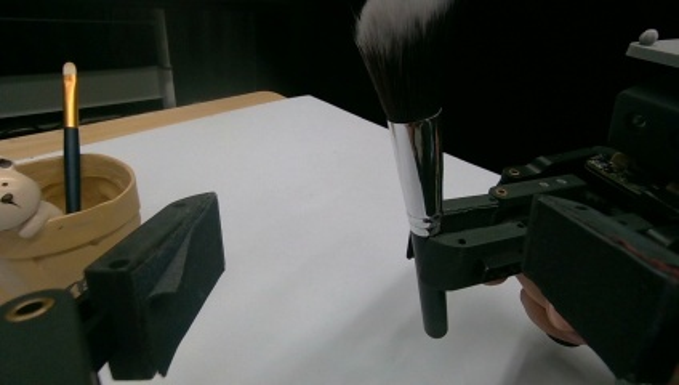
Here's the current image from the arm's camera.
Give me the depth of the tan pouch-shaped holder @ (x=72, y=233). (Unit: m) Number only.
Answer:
0.176
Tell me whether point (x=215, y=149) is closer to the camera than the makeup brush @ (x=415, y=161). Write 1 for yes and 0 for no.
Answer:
0
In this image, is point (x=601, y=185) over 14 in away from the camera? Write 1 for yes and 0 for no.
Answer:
0
